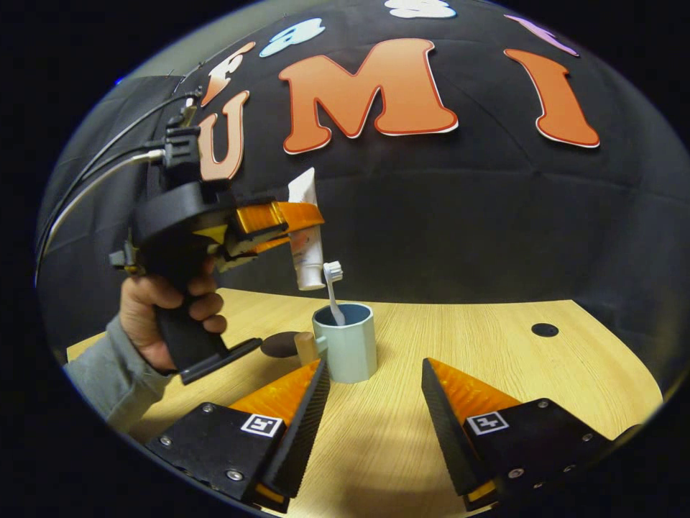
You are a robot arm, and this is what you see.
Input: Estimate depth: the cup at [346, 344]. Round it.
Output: About 24 centimeters from the camera.
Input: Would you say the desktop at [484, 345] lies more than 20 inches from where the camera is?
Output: No.
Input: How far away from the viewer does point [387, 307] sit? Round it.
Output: I'd say 48 centimeters.
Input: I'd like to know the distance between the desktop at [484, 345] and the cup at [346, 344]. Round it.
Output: Approximately 21 centimeters.
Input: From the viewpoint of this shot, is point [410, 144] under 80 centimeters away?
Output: Yes.
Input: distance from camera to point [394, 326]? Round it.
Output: About 39 centimeters from the camera.
